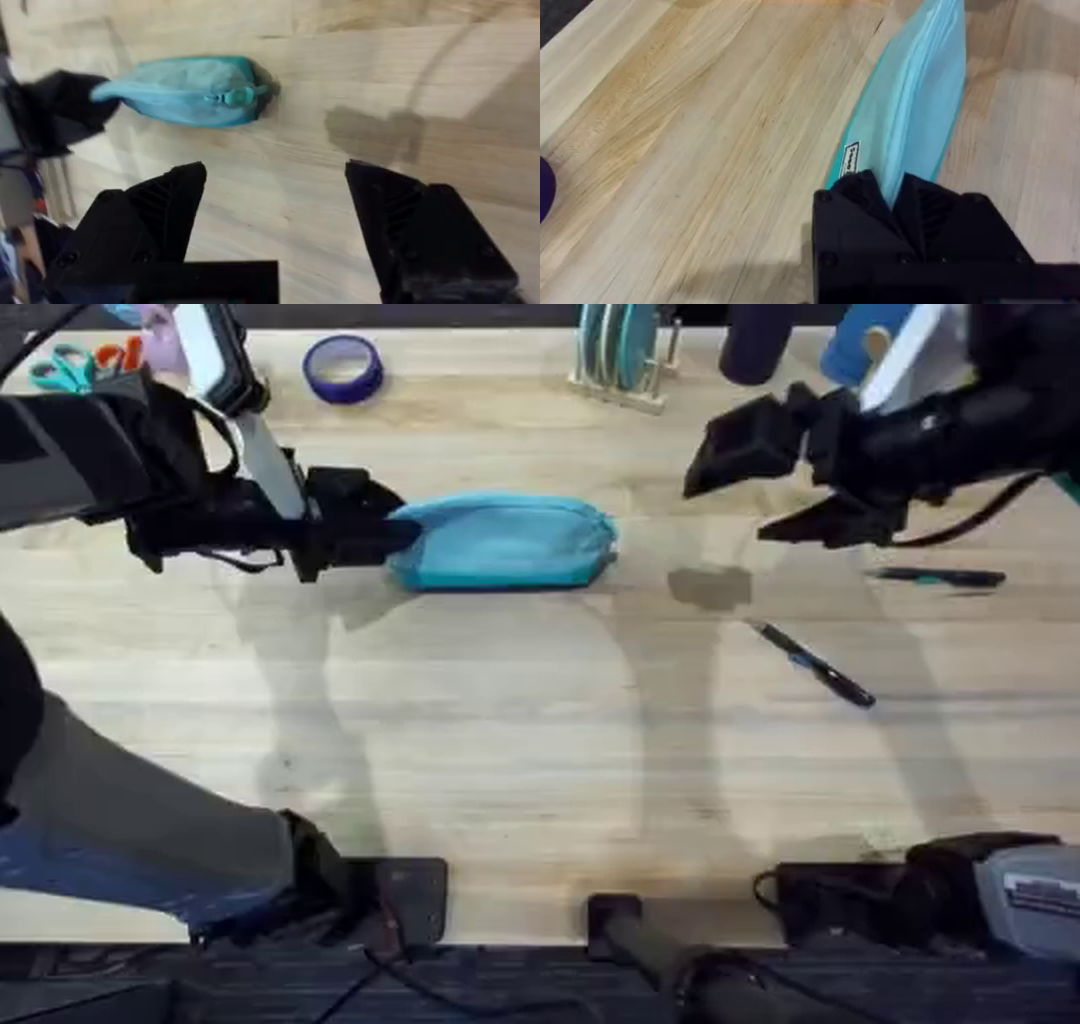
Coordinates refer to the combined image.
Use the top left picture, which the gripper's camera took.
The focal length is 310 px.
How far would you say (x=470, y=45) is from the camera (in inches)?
9.06

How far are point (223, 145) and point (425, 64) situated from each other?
0.840 feet

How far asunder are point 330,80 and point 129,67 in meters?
0.347

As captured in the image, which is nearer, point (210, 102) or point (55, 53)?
point (210, 102)

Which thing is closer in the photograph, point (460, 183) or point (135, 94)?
point (460, 183)

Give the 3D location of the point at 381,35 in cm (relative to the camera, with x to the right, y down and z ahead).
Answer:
(9.3, -9.7, 26.4)

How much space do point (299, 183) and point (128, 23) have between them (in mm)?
356

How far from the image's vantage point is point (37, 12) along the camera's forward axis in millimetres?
631

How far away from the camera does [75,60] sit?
58.7 cm

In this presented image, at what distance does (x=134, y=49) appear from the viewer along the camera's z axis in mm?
471

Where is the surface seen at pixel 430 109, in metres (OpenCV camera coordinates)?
(0.130, -0.032, 0.256)

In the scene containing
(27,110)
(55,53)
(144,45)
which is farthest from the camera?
(55,53)

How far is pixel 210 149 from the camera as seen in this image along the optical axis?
0.426 meters

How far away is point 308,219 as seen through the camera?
1.170ft

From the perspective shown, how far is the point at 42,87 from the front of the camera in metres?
0.384

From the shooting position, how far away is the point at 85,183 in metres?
0.694

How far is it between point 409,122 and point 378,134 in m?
0.029
